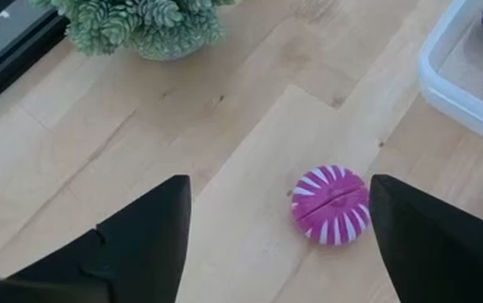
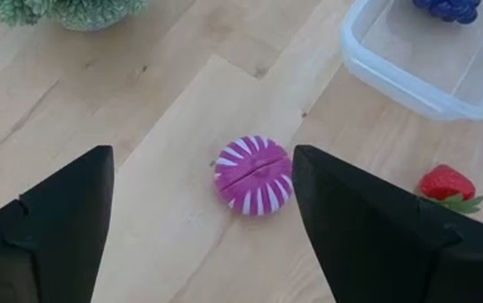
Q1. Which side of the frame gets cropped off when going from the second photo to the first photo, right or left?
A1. right

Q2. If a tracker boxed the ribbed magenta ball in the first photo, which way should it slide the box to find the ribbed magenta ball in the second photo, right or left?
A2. left

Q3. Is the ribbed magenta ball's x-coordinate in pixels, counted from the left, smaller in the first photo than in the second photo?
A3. no

